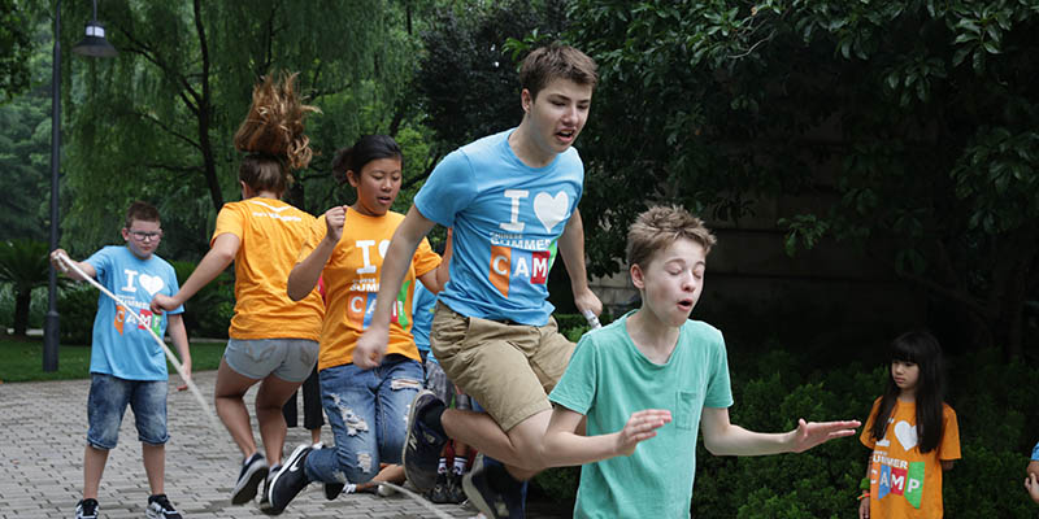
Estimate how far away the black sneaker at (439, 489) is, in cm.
835.9
